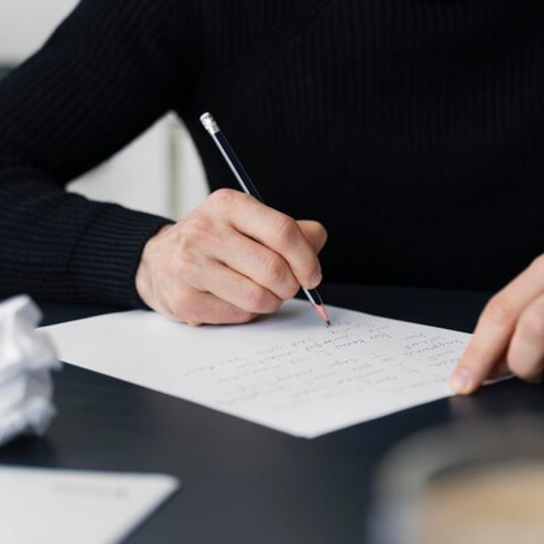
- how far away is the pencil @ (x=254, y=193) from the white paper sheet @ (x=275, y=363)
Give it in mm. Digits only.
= 173
